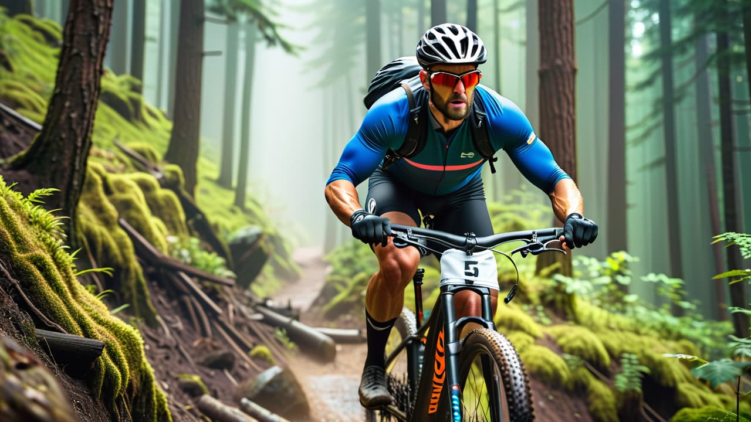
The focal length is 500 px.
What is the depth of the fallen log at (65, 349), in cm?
276.0
